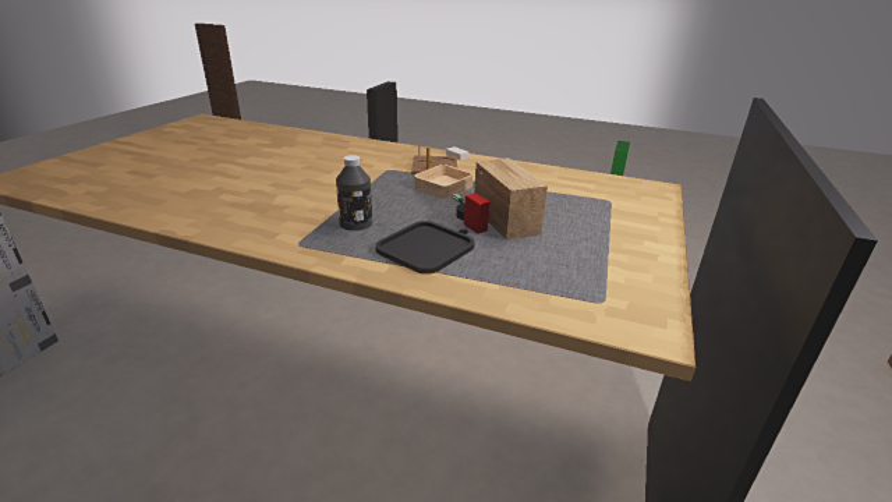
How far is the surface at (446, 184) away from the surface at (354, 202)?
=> 314 millimeters.
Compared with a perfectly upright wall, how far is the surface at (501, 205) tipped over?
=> 0°.
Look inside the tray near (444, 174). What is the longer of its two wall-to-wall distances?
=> 107 millimeters.
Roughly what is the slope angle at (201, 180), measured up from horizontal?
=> 0°.
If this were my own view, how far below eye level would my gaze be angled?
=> 29°.
